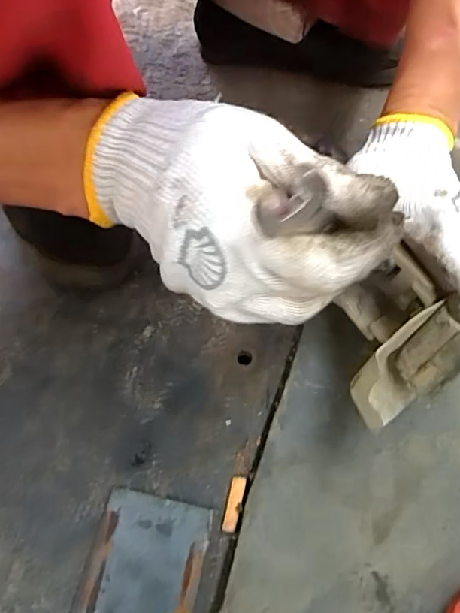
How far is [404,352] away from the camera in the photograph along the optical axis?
316 millimetres

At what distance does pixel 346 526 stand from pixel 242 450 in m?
0.085

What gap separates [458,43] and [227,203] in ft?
0.715

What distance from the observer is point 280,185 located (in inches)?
8.16

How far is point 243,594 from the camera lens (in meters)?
0.307

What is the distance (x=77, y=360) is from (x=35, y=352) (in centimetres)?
3.4

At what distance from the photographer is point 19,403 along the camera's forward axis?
374 mm

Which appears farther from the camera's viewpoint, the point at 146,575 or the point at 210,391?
the point at 210,391

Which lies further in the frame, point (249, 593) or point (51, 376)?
point (51, 376)

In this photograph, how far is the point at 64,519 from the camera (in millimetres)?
340

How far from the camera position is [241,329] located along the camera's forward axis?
1.317ft

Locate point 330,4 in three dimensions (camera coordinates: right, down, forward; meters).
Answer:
(0.100, -0.300, 0.451)

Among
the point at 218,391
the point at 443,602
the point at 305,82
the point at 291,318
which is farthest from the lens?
the point at 305,82

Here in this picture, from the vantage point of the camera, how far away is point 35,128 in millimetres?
232

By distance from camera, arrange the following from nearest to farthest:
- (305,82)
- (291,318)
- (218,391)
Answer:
1. (291,318)
2. (218,391)
3. (305,82)

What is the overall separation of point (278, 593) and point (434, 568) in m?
0.100

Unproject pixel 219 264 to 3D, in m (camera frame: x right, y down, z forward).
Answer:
(-0.005, -0.019, 0.214)

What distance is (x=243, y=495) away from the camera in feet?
1.122

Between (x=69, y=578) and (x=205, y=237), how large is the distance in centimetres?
24.8

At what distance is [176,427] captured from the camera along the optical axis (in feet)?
1.205

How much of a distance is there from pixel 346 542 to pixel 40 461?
8.45 inches

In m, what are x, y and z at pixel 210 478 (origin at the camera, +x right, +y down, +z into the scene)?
(-0.013, 0.119, 0.353)

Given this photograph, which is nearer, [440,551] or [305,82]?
[440,551]
